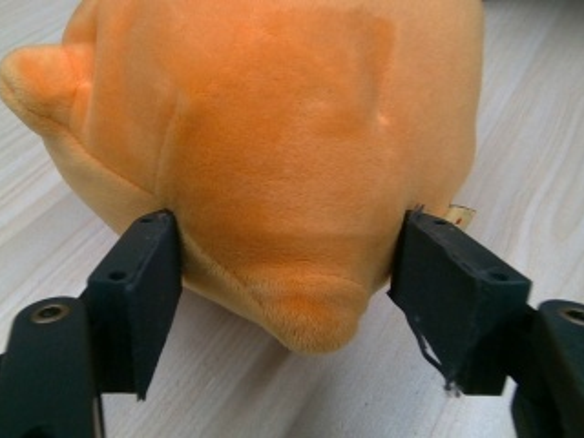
Using depth, how far is point (134, 177) from point (232, 245)?
Answer: 3.1 centimeters
Between point (539, 86) and point (471, 283), which is further from where the shot was taken?
Answer: point (539, 86)
How much distance lies between point (302, 247) and point (539, 86), point to point?
Answer: 22.3 centimeters
What is the distance between the camera and point (148, 172)?
Answer: 9.2 centimeters
